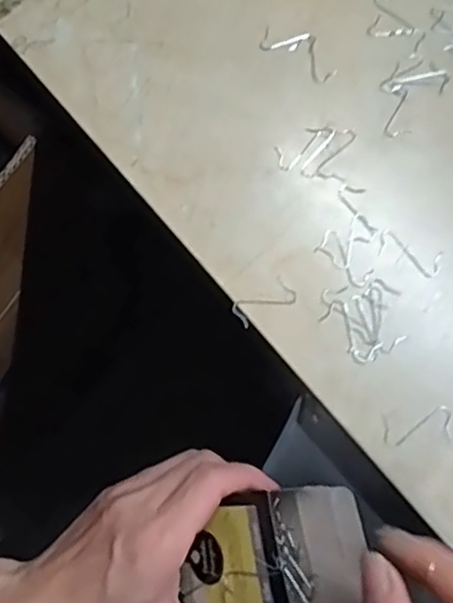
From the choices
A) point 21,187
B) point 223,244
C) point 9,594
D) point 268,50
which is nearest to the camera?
point 9,594

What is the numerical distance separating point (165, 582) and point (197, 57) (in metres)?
0.296

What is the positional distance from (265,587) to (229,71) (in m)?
0.287

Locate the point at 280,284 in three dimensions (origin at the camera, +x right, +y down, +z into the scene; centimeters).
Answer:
(3.0, -1.0, 34.5)

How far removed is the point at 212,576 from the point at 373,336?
0.143 metres

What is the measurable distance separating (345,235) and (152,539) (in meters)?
0.186

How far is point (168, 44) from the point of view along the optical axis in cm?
38.5

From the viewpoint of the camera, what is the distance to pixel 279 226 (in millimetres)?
355

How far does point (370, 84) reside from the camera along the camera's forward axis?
1.242 ft

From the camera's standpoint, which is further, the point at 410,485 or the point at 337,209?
the point at 337,209

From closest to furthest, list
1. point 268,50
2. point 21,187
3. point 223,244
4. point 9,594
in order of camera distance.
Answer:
point 9,594
point 223,244
point 268,50
point 21,187

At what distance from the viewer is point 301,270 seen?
1.141 ft

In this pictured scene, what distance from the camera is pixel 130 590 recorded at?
28.6 cm

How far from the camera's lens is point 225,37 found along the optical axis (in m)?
0.386

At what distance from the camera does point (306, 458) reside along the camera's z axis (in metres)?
0.354

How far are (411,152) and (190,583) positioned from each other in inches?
10.44

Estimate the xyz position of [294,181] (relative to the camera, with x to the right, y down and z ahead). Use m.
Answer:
(0.040, -0.071, 0.363)

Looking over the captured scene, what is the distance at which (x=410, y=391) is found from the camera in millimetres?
333

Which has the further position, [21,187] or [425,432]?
[21,187]

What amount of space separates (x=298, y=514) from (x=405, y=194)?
18.5 cm

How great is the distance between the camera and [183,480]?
0.306 meters

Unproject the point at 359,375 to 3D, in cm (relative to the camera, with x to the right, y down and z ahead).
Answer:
(6.9, 3.8, 33.4)
